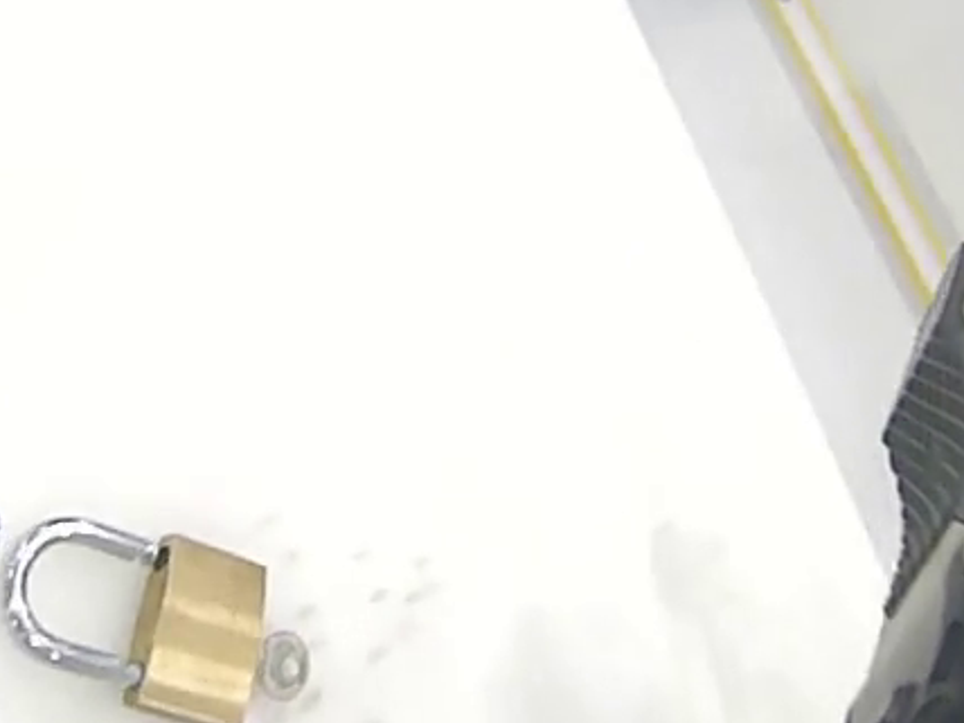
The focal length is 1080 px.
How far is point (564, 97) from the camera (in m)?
0.58
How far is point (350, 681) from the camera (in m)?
0.33
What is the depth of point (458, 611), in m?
0.37
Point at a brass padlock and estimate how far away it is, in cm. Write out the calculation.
Pixel: (201, 647)
Edge pixels: (128, 701), (187, 538)
Span in pixels = sqrt((187 - 128)^2 + (701 - 538)^2) = 173 px
Physical span: about 4.3 cm
Depth = focal length * physical span / span in pixels = 1080 * 4.3 / 173 = 26.8 cm
